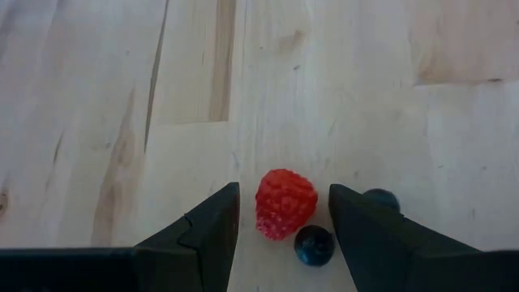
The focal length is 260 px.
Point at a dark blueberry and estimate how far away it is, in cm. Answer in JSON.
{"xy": [313, 245], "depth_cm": 9.8}
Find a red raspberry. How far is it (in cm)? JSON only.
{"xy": [285, 202], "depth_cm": 9.7}
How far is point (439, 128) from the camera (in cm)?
11.0
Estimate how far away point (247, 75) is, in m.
0.135
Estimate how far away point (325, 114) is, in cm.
12.2
